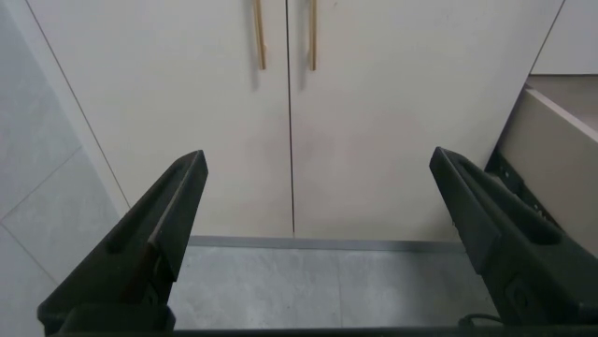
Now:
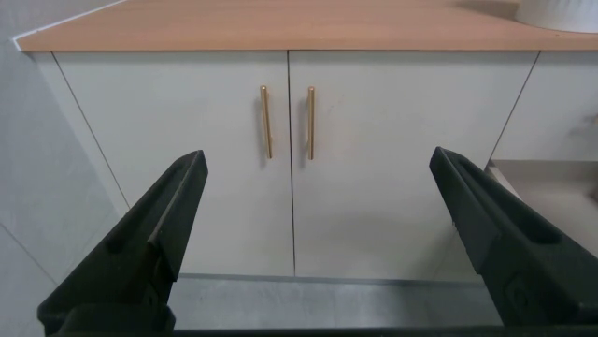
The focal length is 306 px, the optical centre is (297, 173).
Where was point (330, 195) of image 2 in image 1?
[335, 126]
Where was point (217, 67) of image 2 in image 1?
out of view
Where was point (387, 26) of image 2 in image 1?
out of view
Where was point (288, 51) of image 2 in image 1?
out of view
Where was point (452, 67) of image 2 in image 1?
out of view
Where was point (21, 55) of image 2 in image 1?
out of view
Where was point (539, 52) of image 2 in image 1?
out of view
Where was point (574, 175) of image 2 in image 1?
out of view
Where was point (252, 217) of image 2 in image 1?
[244, 159]
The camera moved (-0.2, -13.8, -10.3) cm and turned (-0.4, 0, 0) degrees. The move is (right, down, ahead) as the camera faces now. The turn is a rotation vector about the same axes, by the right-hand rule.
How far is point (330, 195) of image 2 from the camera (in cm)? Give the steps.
Same point in image 1: (335, 126)
Lens distortion: small
With the camera's turn undone = (335, 126) rotated by (0.4, 0, 0) degrees = (335, 124)
Parallax in y = 124 - 195 = -71 px
Pixels from centre = 124 - 173 = -49 px
Depth = (focal length · move down - pixels from centre · move ahead) / parallax = (306 · (-13.8) - (-49) · (-10.3)) / (-71) = (-4222.8 - 504.7) / (-71) = -4727.5 / (-71) = 66.6 cm
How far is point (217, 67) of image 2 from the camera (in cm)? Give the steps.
Same point in image 1: out of view, so can't triangulate
Depth by eye ≈ 50.1 cm
